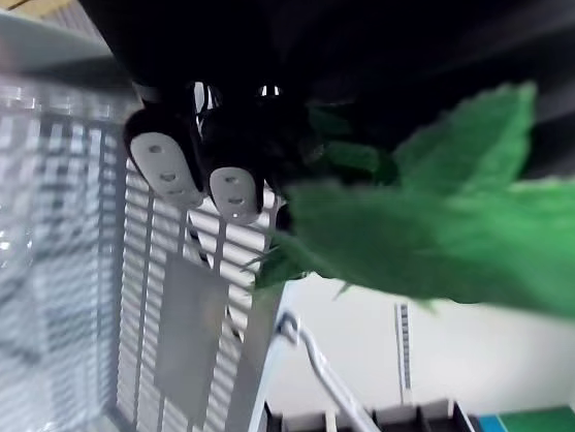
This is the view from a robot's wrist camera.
Is the separation between the spot at pixel column 363, row 156 and the camera under 0.2 m?
[A] No [B] Yes
[B] Yes
Please tell me the depth of the spot at pixel column 65, row 101 as seen from the camera.
[A] 0.33 m [B] 0.19 m
[B] 0.19 m
Please report the distance between the lens and the spot at pixel column 430, row 181.
[A] 0.07 m [B] 0.11 m
[A] 0.07 m
distance camera the spot at pixel column 368, row 238
[A] 0.08 m [B] 0.28 m [C] 0.12 m [D] 0.18 m
[A] 0.08 m
The spot at pixel column 234, row 187 — depth?
[A] 0.10 m [B] 0.06 m
[A] 0.10 m
Say which is nearer to the lens: the spot at pixel column 202, row 139 or the spot at pixel column 289, row 344.
[A] the spot at pixel column 289, row 344 [B] the spot at pixel column 202, row 139
[B] the spot at pixel column 202, row 139
